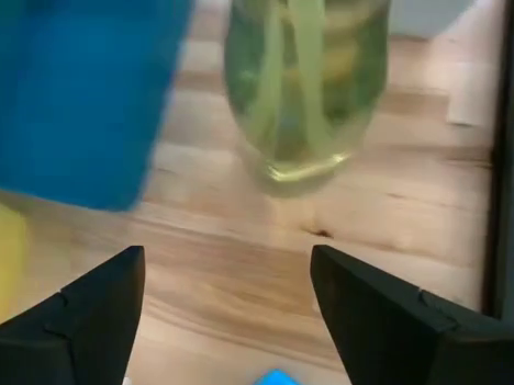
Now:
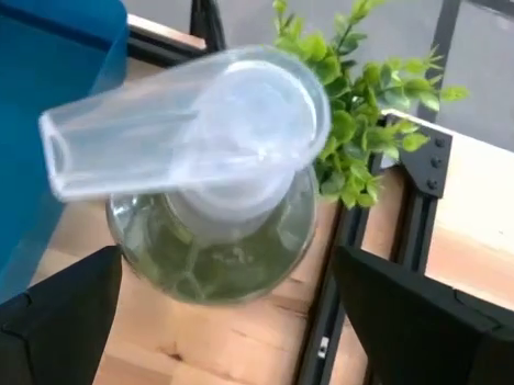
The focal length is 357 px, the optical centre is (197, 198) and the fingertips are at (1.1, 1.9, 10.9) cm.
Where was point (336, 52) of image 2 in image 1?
out of view
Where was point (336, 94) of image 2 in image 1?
out of view
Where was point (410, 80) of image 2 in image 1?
out of view
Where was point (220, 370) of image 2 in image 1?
[381, 242]
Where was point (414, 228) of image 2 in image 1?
out of view
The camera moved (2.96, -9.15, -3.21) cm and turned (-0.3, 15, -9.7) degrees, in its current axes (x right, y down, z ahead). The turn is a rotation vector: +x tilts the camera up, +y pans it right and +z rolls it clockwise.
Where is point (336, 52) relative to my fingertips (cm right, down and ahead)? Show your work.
Same point in image 1: out of view, so can't triangulate
Depth ~ 18.4 cm
Right of the camera ~ 7.3 cm
Down from the camera ~ -7.6 cm
Offset = (right, down, depth) - fingertips = (7.3, -7.6, 18.4) - (1.1, 1.9, 10.9) = (6.2, -9.5, 7.5) cm
Between the fingers? no
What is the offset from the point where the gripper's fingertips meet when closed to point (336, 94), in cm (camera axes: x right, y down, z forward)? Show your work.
Same point in image 1: out of view, so can't triangulate
Depth ~ 17.1 cm
Right of the camera = (x - centre x) * depth / focal length = (336 - 197) * 17.1 / 357 = 6.7 cm
Down from the camera = (y - centre y) * depth / focal length = (94 - 198) * 17.1 / 357 = -5.0 cm
Offset = (right, down, depth) - fingertips = (6.7, -5.0, 17.1) - (1.1, 1.9, 10.9) = (5.6, -6.9, 6.2) cm
Between the fingers? no
